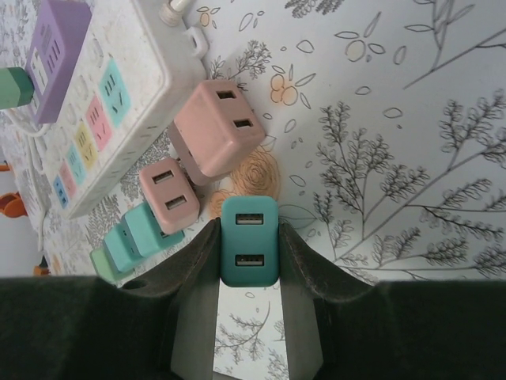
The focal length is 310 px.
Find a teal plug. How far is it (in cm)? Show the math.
Position in the image: (249, 252)
Opposite edges: (249, 196), (249, 286)
Span in the image = 286 - 196 = 90 px
Physical span ~ 3.9 cm
Distance = focal length * physical span / span in the image = 310 * 3.9 / 90 = 13.4 cm
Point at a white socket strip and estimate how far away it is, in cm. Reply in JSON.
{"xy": [95, 103], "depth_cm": 23.0}
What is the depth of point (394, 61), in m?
0.115
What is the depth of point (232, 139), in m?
0.149
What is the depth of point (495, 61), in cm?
9.7
